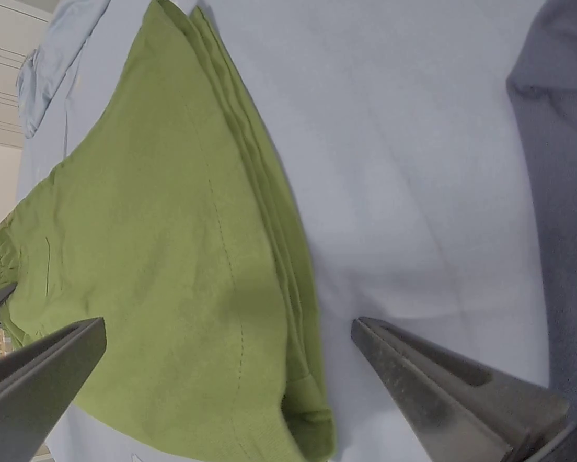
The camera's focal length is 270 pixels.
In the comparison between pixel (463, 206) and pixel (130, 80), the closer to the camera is pixel (463, 206).
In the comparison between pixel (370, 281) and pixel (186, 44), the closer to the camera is pixel (370, 281).
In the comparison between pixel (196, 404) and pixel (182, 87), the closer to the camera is pixel (196, 404).
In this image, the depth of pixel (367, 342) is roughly 0.086 m.
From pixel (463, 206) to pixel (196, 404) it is 0.123 m.
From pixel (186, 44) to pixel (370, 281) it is 0.158 m.
